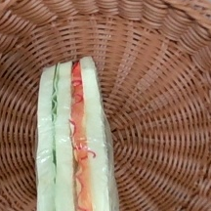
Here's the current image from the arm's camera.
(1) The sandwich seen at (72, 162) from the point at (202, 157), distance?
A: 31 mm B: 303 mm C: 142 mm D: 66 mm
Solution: C: 142 mm
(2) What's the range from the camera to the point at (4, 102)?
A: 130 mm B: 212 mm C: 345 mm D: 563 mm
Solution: C: 345 mm
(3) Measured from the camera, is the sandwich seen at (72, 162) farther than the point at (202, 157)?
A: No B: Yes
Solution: A: No
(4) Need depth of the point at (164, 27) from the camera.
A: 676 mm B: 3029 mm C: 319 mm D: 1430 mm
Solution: C: 319 mm
